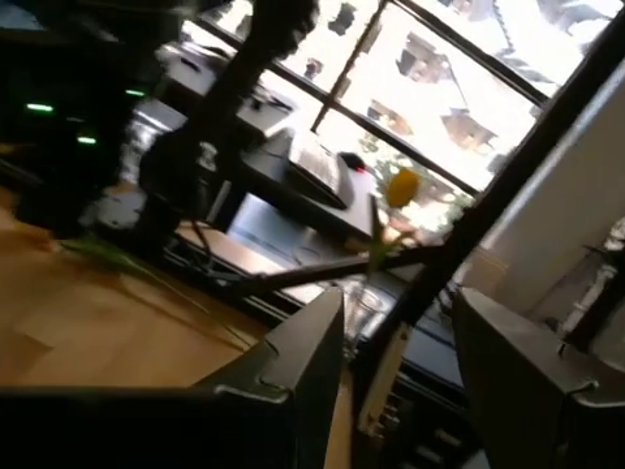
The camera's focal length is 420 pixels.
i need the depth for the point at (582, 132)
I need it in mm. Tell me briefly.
In this image, the depth of the point at (582, 132) is roughly 2182 millimeters.
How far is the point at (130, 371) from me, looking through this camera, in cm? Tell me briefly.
From the viewpoint of this photo, the point at (130, 371) is 44.4 centimeters away.
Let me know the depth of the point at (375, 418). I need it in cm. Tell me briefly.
The depth of the point at (375, 418) is 55.2 centimeters.
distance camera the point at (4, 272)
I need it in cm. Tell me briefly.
The point at (4, 272) has a depth from the camera of 46.7 centimeters.
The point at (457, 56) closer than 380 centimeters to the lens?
Yes
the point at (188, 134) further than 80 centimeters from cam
No
